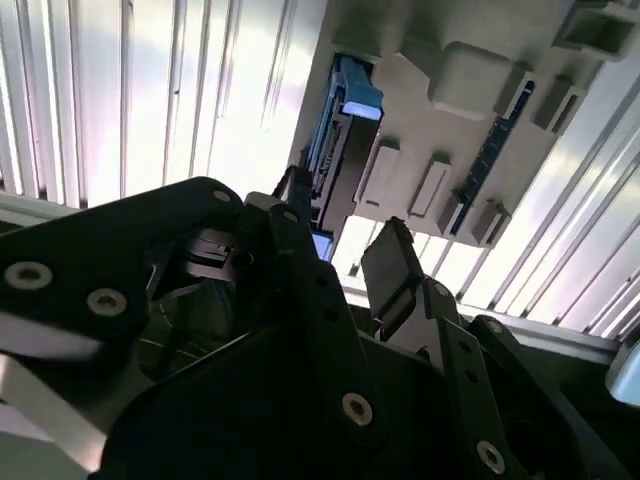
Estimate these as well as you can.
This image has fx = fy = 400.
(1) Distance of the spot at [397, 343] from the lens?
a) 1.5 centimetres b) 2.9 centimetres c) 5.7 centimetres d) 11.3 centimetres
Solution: d
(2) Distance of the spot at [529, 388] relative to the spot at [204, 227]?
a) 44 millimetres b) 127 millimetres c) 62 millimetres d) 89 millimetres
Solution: d
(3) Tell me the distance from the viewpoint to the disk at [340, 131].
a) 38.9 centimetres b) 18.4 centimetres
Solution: b
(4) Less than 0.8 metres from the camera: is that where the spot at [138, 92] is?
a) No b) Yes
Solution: b
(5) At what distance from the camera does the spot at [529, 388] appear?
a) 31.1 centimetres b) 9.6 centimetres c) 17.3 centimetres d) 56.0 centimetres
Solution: b
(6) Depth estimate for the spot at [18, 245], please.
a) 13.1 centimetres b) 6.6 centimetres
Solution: b
